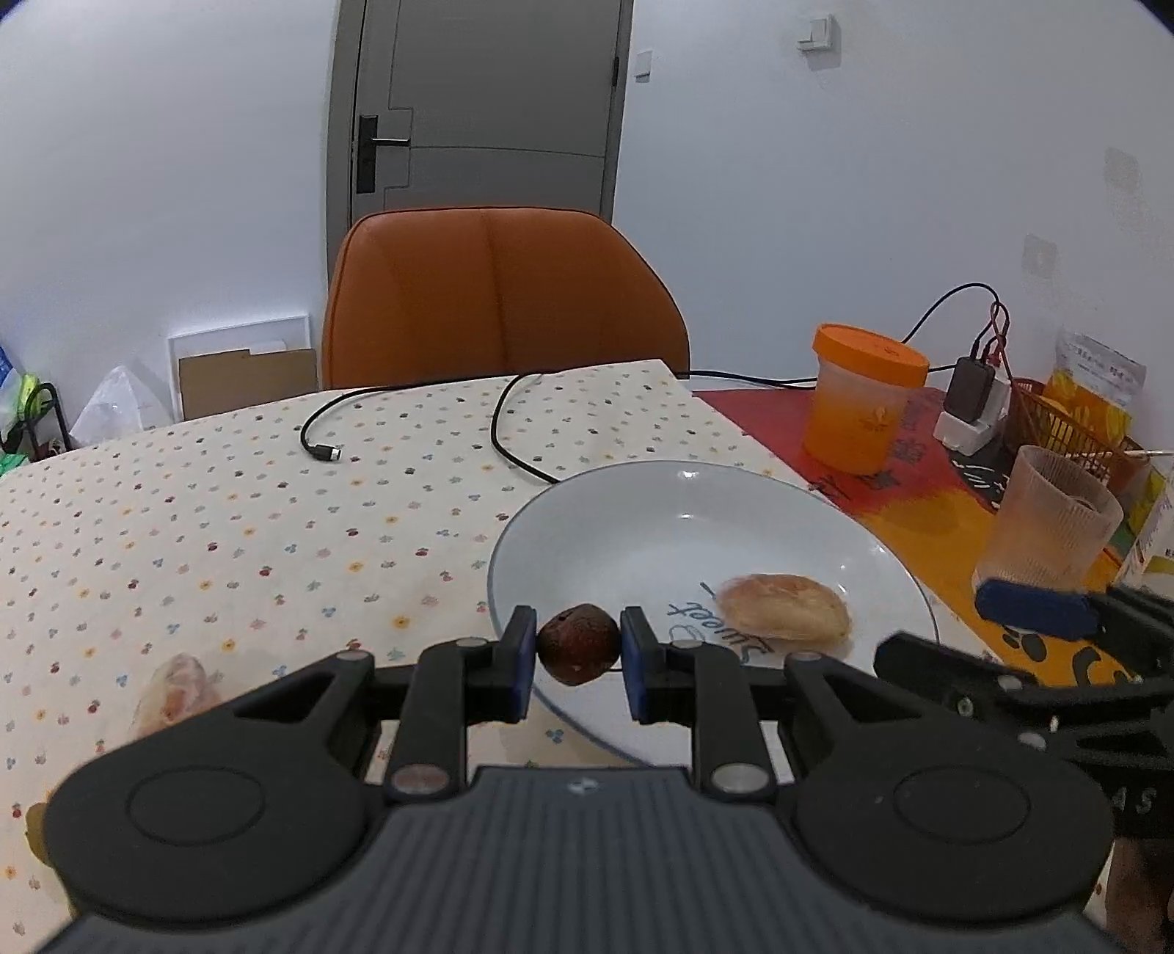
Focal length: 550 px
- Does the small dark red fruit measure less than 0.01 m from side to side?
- No.
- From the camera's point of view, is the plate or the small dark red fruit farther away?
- The plate.
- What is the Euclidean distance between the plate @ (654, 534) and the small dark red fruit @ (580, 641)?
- 0.172 m.
